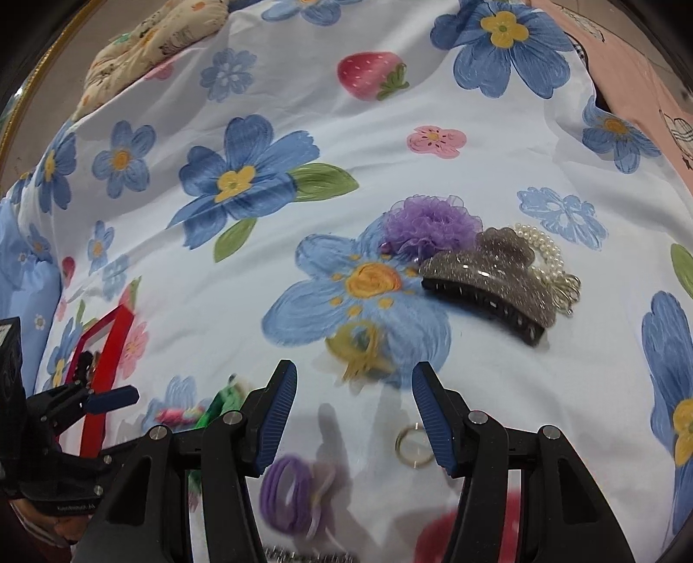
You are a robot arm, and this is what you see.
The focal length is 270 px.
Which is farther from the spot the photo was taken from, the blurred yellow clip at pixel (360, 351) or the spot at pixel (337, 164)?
spot at pixel (337, 164)

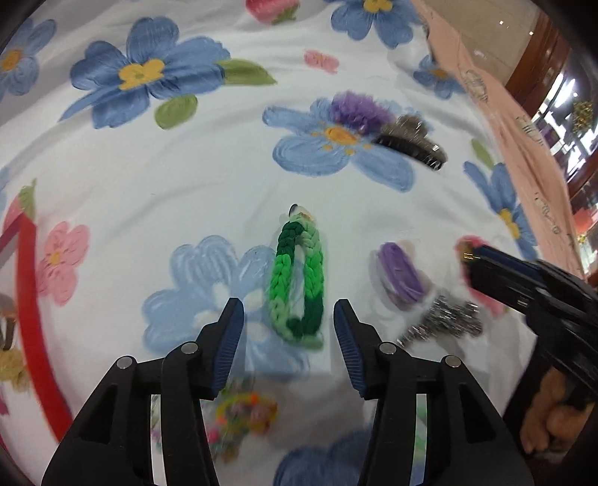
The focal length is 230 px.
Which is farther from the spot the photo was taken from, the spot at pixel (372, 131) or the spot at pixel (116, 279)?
spot at pixel (372, 131)

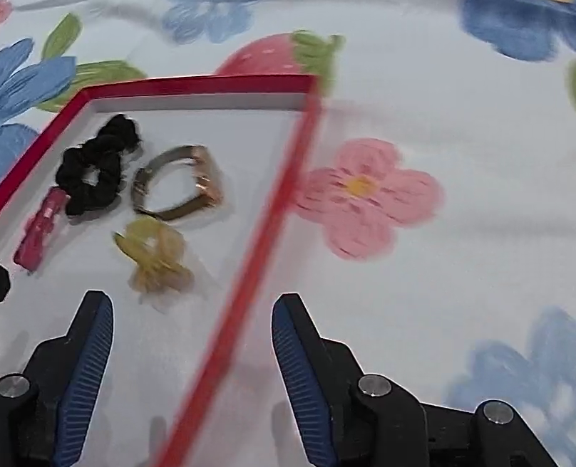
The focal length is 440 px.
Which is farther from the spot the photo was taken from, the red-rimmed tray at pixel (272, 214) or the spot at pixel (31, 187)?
spot at pixel (31, 187)

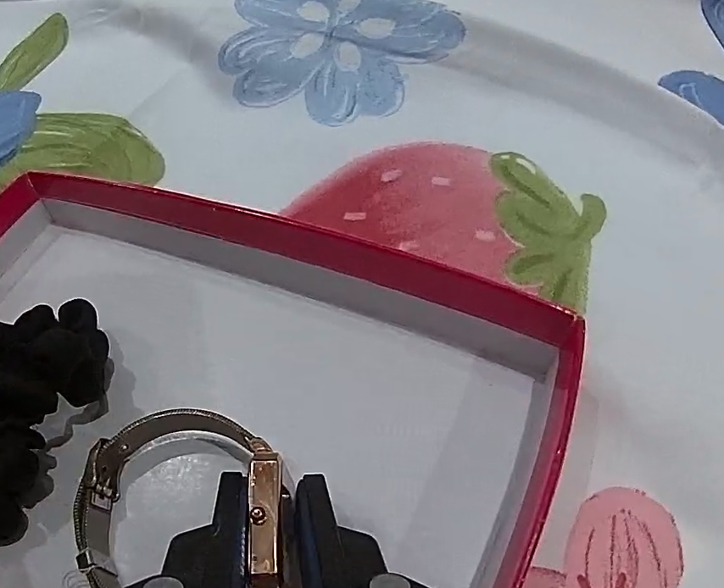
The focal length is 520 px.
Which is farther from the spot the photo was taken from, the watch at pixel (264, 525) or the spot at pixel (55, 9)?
spot at pixel (55, 9)

